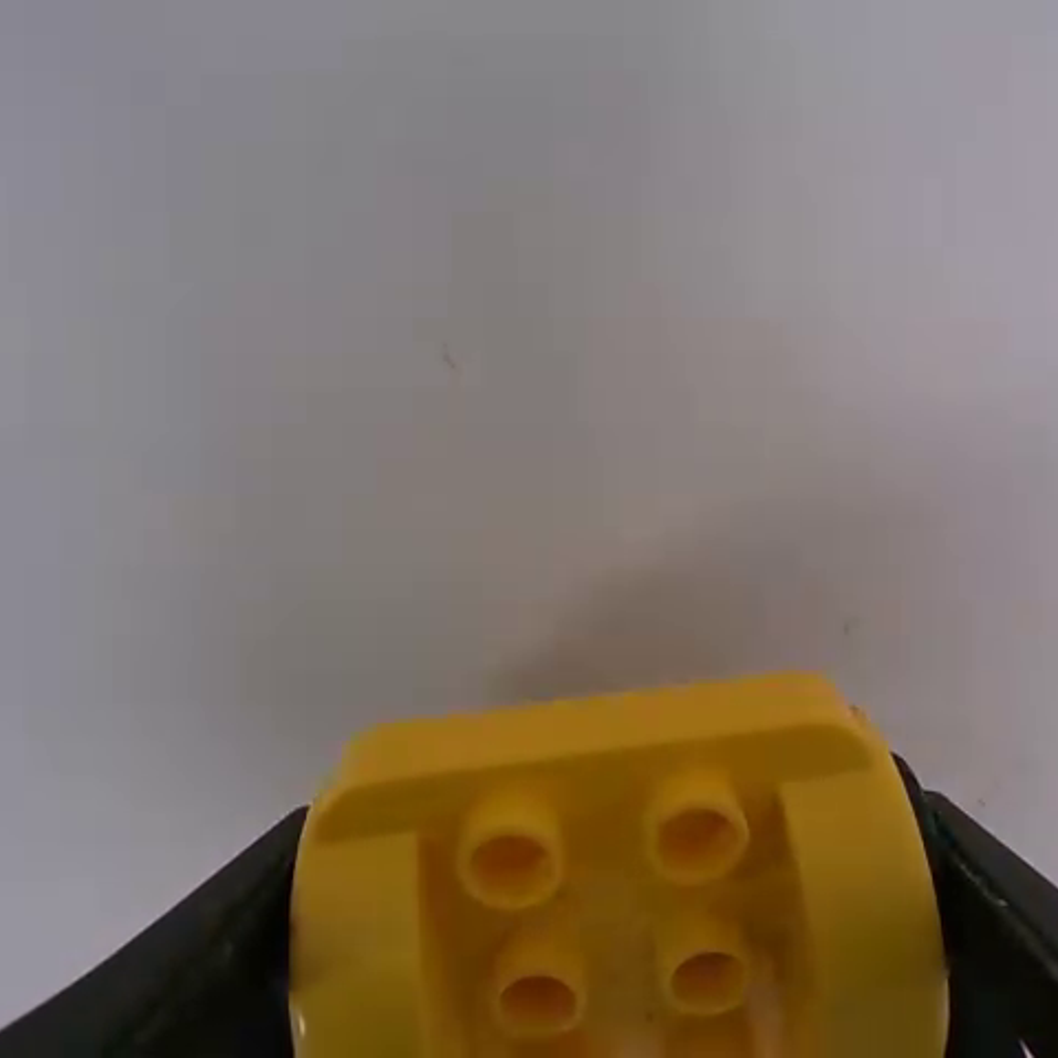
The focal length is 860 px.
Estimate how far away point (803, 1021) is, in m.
0.072
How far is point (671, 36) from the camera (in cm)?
8.5
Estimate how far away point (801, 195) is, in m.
0.093
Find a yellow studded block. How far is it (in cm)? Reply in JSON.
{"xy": [679, 871], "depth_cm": 7.2}
